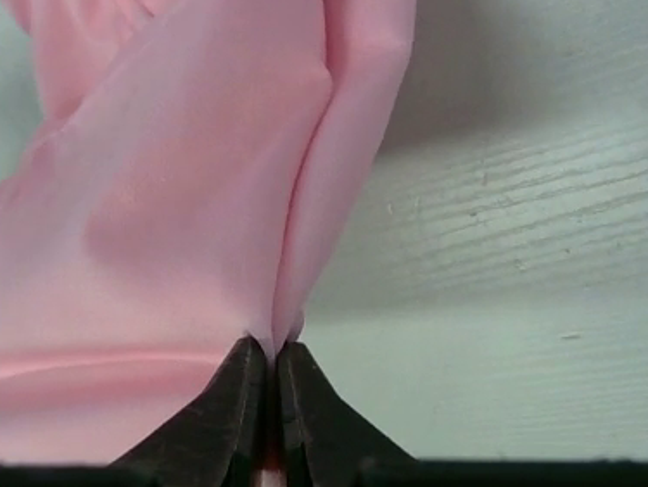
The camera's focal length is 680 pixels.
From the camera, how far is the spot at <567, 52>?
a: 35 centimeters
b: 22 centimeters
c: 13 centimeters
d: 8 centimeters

b: 22 centimeters

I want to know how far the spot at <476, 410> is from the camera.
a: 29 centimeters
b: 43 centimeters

a: 29 centimeters

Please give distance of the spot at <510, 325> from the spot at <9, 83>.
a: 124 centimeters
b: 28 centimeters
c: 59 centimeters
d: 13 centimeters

b: 28 centimeters

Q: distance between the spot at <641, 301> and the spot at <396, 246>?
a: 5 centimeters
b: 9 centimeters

b: 9 centimeters

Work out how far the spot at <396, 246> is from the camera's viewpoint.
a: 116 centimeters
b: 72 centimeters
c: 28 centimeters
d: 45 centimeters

c: 28 centimeters

